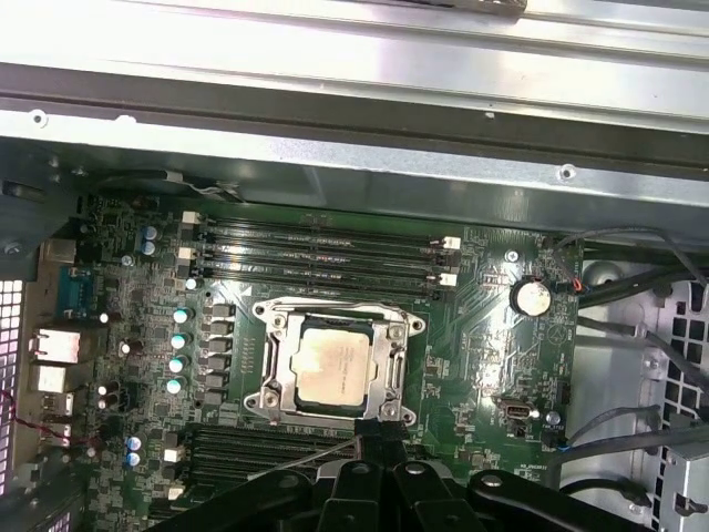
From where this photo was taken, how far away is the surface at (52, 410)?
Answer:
about 25.1 centimeters
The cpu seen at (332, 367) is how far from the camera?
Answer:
about 25.9 centimeters
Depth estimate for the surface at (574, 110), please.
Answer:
about 29.2 centimeters
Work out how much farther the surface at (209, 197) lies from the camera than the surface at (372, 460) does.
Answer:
about 13.6 centimeters
